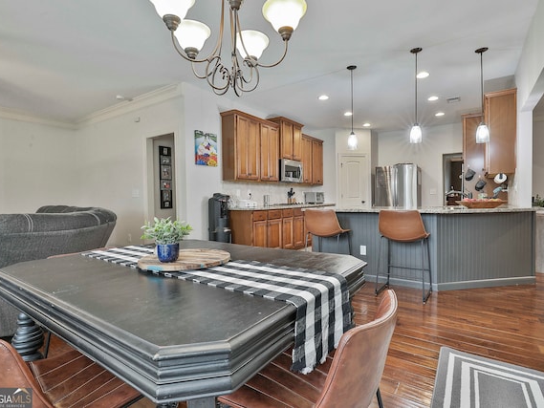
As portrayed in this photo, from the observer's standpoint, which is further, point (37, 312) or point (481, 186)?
point (481, 186)

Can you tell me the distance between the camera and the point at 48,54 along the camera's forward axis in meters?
3.38

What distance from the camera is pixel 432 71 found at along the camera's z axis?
12.8ft

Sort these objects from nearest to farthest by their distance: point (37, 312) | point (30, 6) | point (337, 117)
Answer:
point (37, 312), point (30, 6), point (337, 117)

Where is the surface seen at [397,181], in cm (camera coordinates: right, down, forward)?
(278, -51, 643)

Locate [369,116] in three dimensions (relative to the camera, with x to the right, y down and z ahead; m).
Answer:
(2.00, -1.80, 5.96)

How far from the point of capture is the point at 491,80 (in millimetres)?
4198

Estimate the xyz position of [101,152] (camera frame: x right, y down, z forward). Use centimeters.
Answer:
(-328, -100, 571)

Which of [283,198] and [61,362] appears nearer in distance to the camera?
[61,362]

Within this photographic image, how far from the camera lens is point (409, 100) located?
5049 millimetres

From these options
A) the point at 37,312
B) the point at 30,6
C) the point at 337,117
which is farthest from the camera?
the point at 337,117

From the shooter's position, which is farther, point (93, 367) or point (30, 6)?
point (30, 6)

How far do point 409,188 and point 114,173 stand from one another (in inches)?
235

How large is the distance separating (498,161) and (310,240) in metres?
3.46

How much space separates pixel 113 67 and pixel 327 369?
13.6 feet

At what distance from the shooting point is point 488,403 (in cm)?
147

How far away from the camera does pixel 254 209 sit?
4.68 meters

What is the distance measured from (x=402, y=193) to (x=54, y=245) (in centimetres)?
610

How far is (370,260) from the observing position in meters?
3.66

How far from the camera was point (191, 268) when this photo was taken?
4.12 feet

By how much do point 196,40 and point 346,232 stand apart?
2684mm

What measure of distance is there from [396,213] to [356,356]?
258cm

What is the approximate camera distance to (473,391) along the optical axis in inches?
61.2
